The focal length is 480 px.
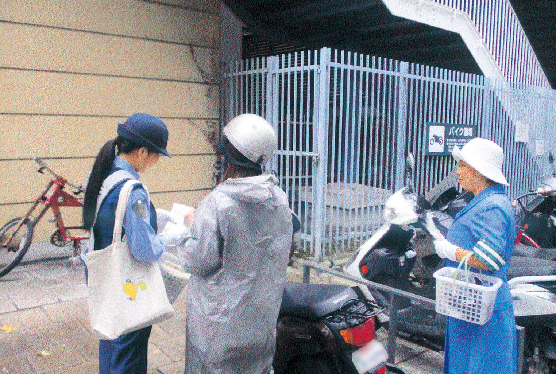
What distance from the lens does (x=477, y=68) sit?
10398 millimetres

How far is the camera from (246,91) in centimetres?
695

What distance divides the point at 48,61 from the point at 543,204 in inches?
244

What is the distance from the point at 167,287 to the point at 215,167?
1.35 meters

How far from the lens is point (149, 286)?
2299 millimetres

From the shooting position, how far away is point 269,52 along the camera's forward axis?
882 centimetres

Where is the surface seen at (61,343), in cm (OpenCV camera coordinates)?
(-171, 124, 376)

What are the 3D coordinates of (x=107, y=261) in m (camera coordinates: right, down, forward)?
(-0.80, 0.35, 2.22)

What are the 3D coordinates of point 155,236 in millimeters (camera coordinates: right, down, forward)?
(-602, 241, 2332)

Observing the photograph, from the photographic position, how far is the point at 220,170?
14.8ft

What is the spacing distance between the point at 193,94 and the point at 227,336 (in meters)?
5.69

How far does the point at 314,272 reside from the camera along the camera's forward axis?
18.7 feet

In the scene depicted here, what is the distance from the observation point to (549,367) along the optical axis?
3.12 meters

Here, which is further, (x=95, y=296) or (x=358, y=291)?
(x=358, y=291)

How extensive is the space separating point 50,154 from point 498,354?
5564 mm

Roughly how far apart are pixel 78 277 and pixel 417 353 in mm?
3778

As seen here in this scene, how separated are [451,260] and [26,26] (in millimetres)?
5604

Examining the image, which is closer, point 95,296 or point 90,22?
point 95,296

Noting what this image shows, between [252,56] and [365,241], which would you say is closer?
[365,241]

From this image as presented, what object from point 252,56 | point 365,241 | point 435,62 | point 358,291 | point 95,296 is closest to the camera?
point 95,296

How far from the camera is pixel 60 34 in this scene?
6.03 m

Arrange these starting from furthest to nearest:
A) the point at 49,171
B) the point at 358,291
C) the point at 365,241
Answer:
1. the point at 365,241
2. the point at 49,171
3. the point at 358,291

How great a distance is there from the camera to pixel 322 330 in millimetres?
2285
